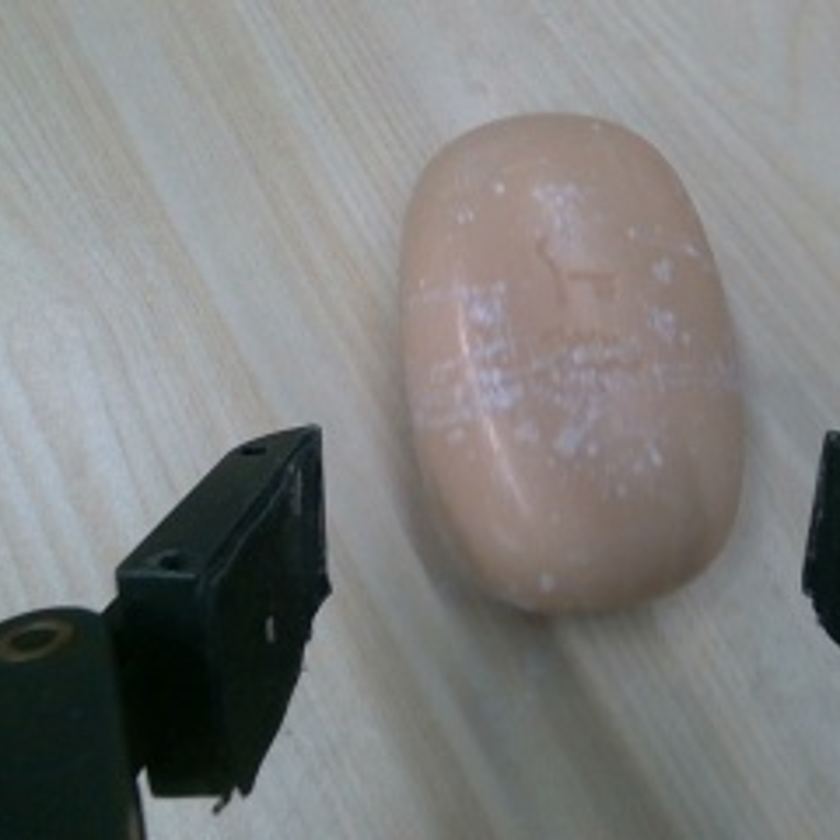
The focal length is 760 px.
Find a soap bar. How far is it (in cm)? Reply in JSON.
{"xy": [568, 337], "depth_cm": 12.7}
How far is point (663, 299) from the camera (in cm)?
13.0
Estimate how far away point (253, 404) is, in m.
0.15
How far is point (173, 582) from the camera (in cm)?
6.3
